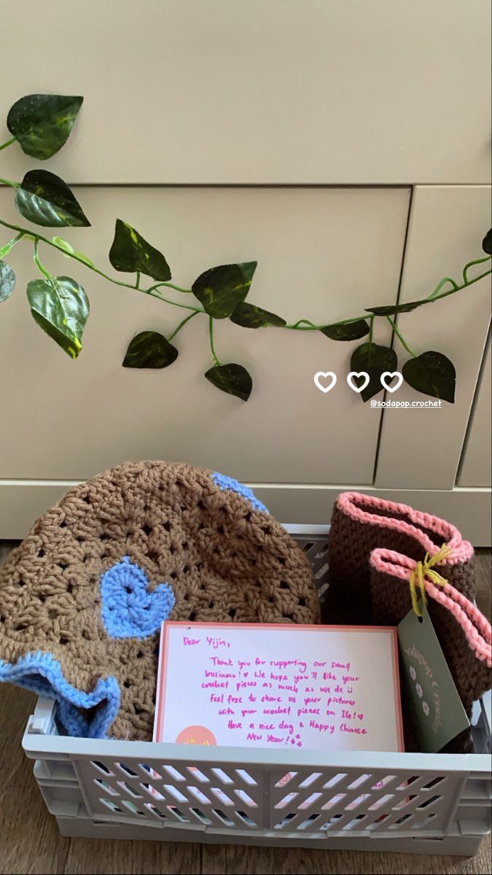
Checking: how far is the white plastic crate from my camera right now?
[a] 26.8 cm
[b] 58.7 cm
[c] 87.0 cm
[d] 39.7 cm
[b] 58.7 cm
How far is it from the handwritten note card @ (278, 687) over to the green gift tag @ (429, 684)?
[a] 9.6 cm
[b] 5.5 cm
[a] 9.6 cm
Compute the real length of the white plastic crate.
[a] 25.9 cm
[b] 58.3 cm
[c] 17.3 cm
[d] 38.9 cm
[a] 25.9 cm
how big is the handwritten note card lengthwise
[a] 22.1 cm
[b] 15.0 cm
[b] 15.0 cm
